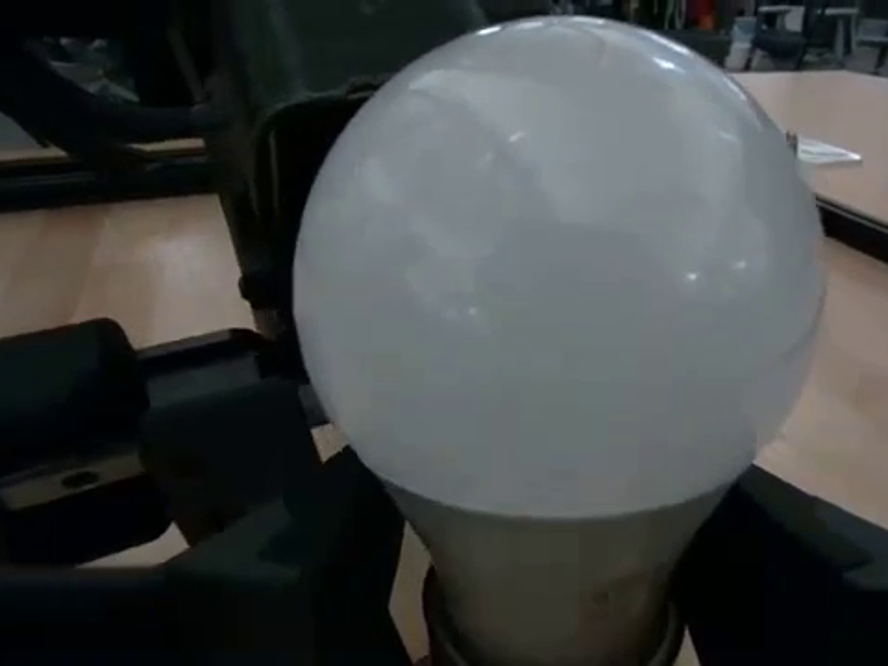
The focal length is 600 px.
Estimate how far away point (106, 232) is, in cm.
42.9
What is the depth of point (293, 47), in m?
0.099
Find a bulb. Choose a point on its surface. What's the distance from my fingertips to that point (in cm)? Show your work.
Where the fingertips would meet: at (525, 438), depth ≈ 10.9 cm
Bulb: at (557, 267), depth ≈ 5.1 cm
Ahead = object depth - fingertip depth = 5.1 - 10.9 = -5.8 cm
Right of the fingertips ≈ -0.3 cm
Down from the fingertips ≈ -2.4 cm
Straight-line distance = √(ahead² + right² + down²) = √((-5.8)² + (-0.3)² + (-2.4)²) = 6.3 cm
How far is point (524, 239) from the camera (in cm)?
5.2
